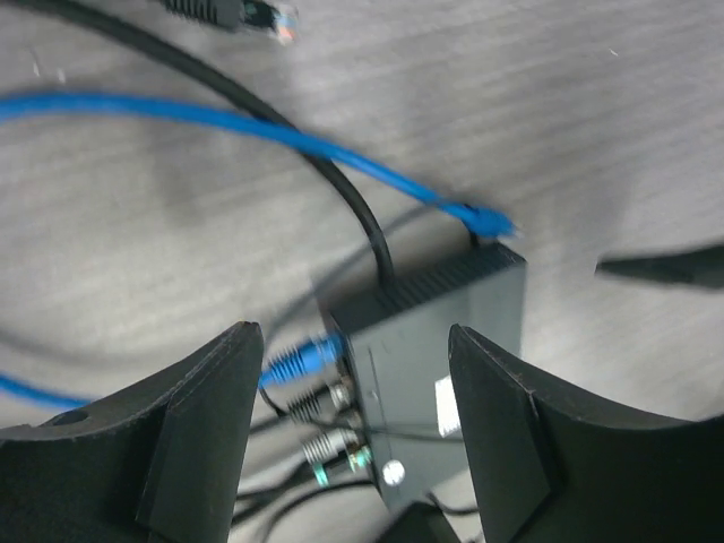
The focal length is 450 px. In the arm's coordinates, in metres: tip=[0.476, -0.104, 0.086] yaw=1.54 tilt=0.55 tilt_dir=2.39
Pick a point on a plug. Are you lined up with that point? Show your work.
Plug: pixel (298, 362)
Going straight down, the gripper lands at: (299, 251)
Gap right in the image ≈ -0.010 m
Gap up in the image ≈ -0.042 m
Image right, in the arm's axes = (cos(yaw), sin(yaw)) = (cos(1.54), sin(1.54)) = (0.031, 1.000)
Image up, in the arm's axes = (-sin(yaw), cos(yaw)) = (-1.000, 0.031)
Move = gap right × image right + gap up × image up = -0.010 × (0.031, 1.000) + (-0.042) × (-1.000, 0.031) = (0.042, -0.011) m
Goal = tip + move = (0.476, -0.104) + (0.042, -0.011) = (0.518, -0.115) m
Length of the move = √(0.042² + (-0.011)²) = 0.043 m
Lined up (within 0.02 m)? 0.043 ≥ 0.02, so no
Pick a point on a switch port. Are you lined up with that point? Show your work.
Switch port: pixel (344, 353)
Going straight down, the gripper lands at: (299, 251)
Gap right in the image ≈ 0.012 m
Gap up in the image ≈ -0.045 m
Image right, in the arm's axes = (cos(yaw), sin(yaw)) = (cos(1.54), sin(1.54)) = (0.031, 1.000)
Image up, in the arm's axes = (-sin(yaw), cos(yaw)) = (-1.000, 0.031)
Move = gap right × image right + gap up × image up = 0.012 × (0.031, 1.000) + (-0.045) × (-1.000, 0.031) = (0.045, 0.011) m
Goal = tip + move = (0.476, -0.104) + (0.045, 0.011) = (0.521, -0.093) m
Length of the move = √(0.045² + 0.011²) = 0.046 m
Lined up (within 0.02 m)? 0.046 ≥ 0.02, so no
